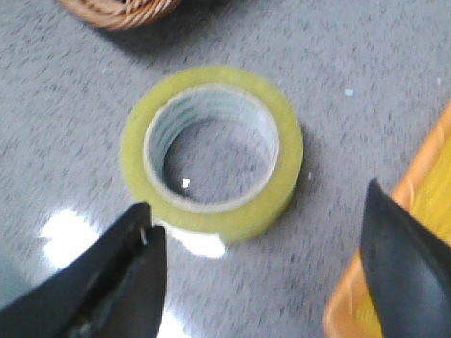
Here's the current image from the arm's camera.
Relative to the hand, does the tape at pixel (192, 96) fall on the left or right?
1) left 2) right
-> 1
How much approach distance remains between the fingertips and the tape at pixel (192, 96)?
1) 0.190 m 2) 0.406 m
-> 1
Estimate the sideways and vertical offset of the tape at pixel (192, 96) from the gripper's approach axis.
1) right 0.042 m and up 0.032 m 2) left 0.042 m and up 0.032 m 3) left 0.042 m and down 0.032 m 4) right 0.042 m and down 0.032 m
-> 3
